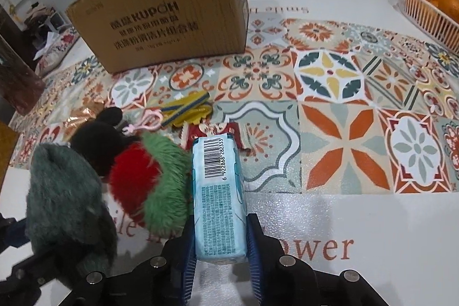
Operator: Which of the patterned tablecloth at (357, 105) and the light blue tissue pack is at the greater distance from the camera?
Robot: The patterned tablecloth
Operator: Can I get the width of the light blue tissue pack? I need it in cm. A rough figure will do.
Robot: 3 centimetres
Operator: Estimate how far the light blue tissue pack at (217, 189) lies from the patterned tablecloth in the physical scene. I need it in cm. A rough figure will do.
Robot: 19 centimetres
